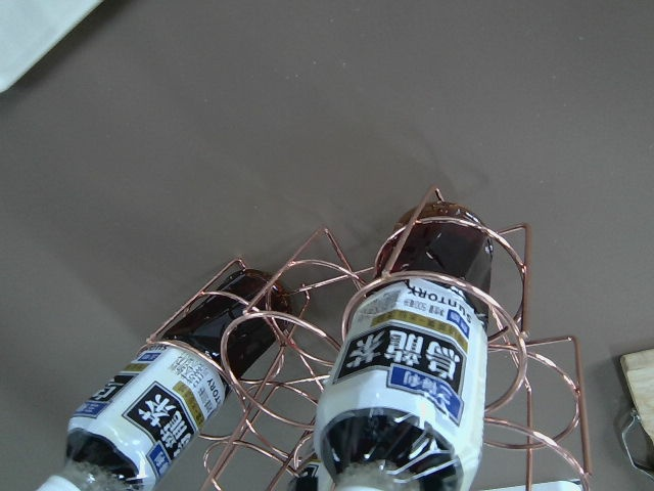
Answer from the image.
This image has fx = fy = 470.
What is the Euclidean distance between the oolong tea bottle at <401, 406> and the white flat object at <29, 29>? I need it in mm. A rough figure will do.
327 mm.
